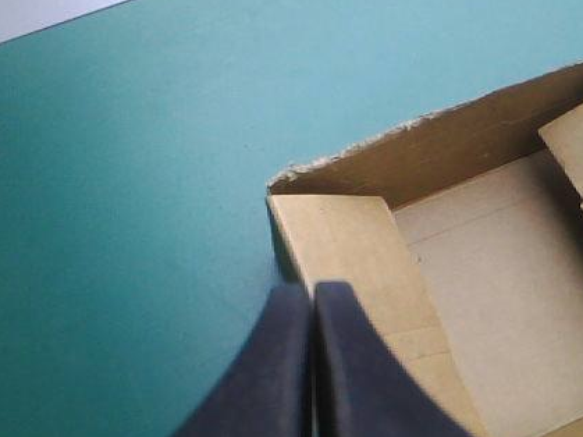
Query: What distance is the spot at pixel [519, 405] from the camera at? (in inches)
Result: 17.5 in
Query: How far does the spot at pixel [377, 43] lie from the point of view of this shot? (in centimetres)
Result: 56.8 cm
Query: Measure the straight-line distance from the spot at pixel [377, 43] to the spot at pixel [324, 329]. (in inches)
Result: 19.7 in
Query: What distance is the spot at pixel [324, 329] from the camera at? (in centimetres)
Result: 9.9 cm
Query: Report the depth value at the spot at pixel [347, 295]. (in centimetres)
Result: 10.9 cm
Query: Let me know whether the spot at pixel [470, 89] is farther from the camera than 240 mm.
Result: yes
